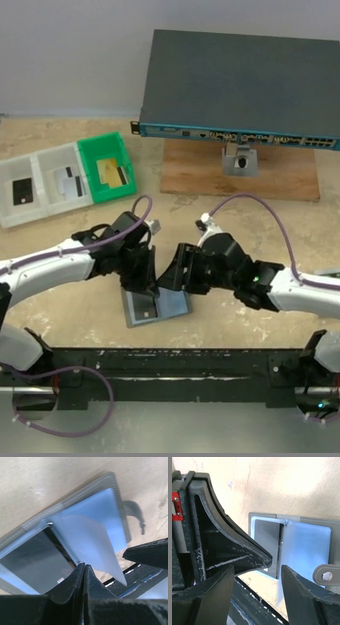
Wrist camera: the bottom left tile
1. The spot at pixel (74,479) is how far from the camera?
about 14.1 cm
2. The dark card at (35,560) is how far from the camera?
about 15.7 cm
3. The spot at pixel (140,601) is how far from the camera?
about 3.3 cm
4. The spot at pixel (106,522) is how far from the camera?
about 16.8 cm
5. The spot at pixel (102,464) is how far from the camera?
about 14.6 cm
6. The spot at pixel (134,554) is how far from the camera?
about 12.4 cm
